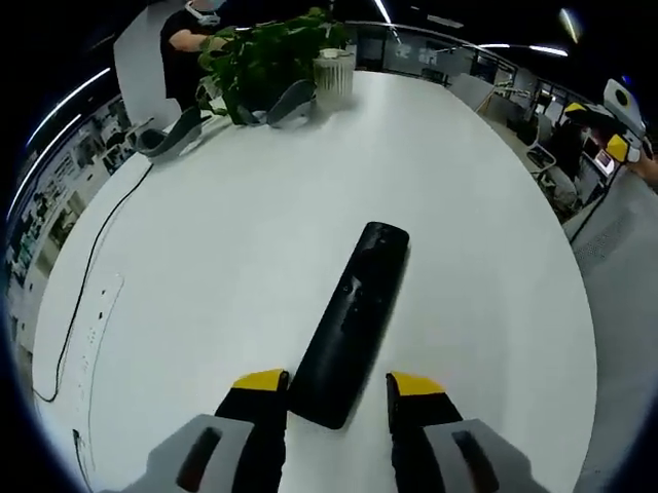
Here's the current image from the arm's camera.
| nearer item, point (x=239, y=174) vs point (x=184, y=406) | Point (x=184, y=406) |
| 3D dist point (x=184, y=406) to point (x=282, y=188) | 22.4 cm |
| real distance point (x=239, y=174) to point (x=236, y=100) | 21.5 cm |
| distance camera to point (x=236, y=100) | 28.6 cm |
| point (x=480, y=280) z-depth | 15.7 cm |
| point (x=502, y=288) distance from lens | 15.3 cm |
